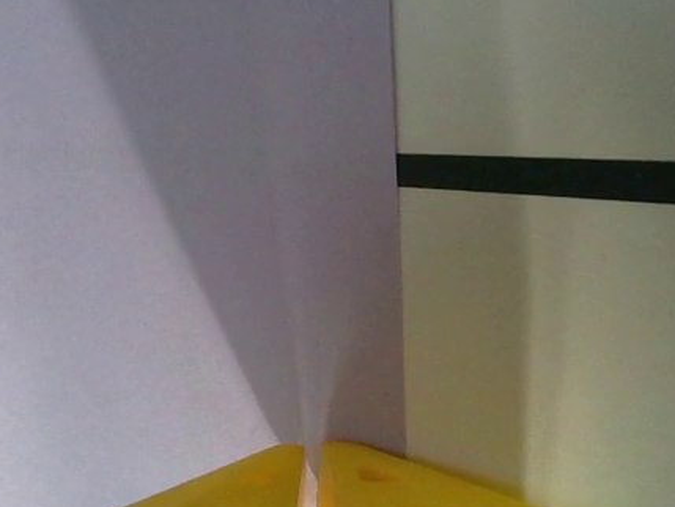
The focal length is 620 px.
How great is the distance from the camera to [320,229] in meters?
0.083

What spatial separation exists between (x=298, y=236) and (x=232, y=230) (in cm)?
1.3

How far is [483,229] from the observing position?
0.071 m

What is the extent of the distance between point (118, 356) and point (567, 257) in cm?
8.6

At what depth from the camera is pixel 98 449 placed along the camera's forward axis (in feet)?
0.428

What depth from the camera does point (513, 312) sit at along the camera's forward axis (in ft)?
0.234

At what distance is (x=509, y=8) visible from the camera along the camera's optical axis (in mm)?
64

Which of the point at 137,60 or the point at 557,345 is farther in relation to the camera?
the point at 137,60

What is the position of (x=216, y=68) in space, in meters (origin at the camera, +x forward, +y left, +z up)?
(0.087, 0.017, 0.026)

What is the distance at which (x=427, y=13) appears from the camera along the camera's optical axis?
0.225 feet

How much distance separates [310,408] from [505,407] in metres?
0.030

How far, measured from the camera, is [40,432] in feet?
0.472

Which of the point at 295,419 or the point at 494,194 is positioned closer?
the point at 494,194

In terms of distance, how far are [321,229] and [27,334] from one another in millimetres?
89

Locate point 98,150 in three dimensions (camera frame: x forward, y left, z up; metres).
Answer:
(0.107, 0.042, 0.018)

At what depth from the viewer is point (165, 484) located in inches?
4.70

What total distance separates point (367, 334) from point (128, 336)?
0.053 m

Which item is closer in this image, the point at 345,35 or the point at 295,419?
the point at 345,35

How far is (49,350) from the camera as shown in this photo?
13.2cm

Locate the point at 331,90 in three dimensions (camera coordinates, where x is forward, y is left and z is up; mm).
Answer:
(77, 1, 20)

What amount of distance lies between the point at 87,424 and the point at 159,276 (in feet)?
0.156
